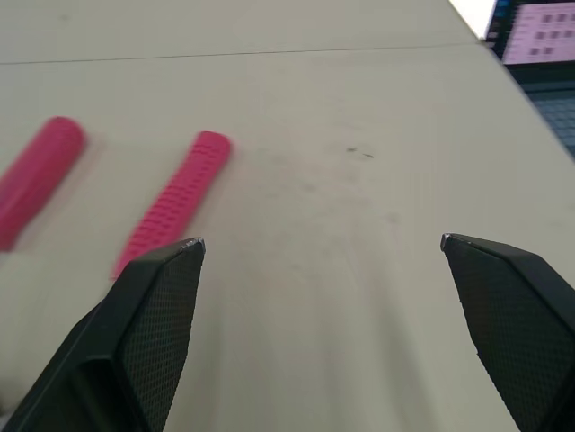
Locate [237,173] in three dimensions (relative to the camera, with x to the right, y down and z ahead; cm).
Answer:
(-3.1, -2.7, 21.8)

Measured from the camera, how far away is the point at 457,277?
0.311 feet

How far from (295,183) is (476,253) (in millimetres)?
141

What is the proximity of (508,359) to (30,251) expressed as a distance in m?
0.215

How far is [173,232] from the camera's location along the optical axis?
0.595 feet

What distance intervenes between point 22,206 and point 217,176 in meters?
0.105

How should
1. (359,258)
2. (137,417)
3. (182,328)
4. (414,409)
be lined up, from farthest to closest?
1. (359,258)
2. (414,409)
3. (182,328)
4. (137,417)

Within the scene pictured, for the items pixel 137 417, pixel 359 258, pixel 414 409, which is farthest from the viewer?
pixel 359 258

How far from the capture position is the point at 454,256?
0.096 m

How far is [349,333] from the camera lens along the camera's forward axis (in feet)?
0.525

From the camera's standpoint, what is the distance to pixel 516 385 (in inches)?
2.74

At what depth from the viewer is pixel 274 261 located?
182mm

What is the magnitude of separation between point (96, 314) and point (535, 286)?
8.0 cm

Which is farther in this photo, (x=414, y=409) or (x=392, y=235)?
(x=392, y=235)

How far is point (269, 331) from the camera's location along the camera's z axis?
6.24 inches

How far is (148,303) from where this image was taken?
0.213 feet

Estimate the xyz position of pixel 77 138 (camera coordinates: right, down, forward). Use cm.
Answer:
(-12.9, -4.9, 21.7)

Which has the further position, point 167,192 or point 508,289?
point 167,192

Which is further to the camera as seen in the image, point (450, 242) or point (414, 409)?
point (414, 409)

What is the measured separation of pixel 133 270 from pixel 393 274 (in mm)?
138

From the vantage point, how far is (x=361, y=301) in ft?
0.556

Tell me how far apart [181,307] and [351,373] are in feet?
0.314

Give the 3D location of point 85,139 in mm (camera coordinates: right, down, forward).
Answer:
(-128, -49, 223)
